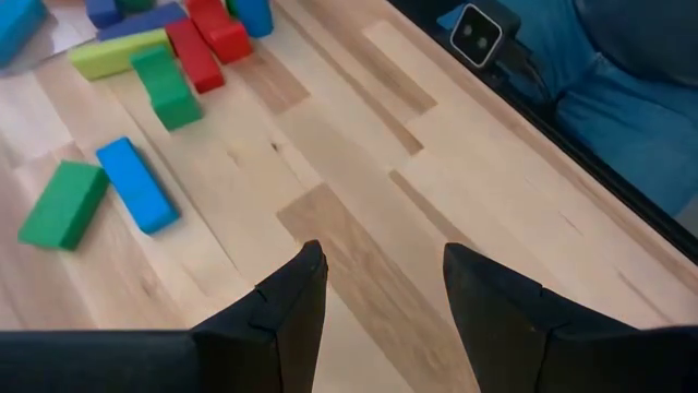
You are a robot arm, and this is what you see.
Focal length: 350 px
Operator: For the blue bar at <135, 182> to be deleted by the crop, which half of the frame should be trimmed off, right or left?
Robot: left
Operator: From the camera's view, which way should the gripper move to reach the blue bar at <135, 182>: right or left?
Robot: left
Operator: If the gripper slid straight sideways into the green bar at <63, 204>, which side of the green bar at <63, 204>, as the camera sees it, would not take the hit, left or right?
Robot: left
